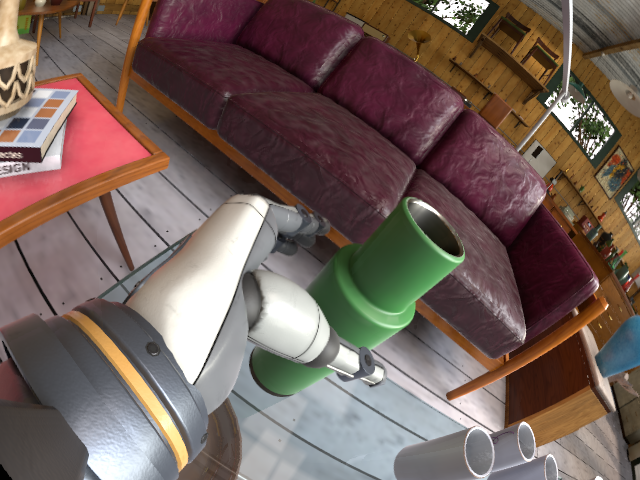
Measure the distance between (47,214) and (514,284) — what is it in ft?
3.951

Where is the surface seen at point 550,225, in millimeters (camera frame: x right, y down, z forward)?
(922, -58, 871)

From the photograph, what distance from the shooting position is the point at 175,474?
4.8cm

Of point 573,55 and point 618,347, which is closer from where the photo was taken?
point 618,347

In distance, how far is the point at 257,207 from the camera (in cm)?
12.8

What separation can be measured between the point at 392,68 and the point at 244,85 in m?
0.633

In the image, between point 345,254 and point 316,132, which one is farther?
point 316,132

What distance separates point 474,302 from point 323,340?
0.688 metres

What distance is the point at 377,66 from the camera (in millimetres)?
1019

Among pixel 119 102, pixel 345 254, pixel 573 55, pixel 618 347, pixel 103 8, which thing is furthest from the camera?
pixel 573 55

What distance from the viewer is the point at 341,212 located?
0.711 metres

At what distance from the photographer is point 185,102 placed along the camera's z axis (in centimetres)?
76.0

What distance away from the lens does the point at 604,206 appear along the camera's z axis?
321.4 centimetres

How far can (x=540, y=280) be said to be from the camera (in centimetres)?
75.3

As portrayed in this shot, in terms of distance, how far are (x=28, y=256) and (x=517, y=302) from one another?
1.442 m

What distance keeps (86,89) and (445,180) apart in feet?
4.130

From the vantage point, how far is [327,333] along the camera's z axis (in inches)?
4.63

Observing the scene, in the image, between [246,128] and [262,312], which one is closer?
[262,312]

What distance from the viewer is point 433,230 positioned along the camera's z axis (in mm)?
190

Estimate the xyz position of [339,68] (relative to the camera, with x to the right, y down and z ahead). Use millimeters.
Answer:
(85, -746, 1076)

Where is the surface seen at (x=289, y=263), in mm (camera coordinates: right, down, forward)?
(-107, 83, 991)

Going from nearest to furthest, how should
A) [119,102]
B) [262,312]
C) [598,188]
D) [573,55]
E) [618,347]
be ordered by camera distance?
[262,312] → [618,347] → [119,102] → [573,55] → [598,188]

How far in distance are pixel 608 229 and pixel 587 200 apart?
836 mm
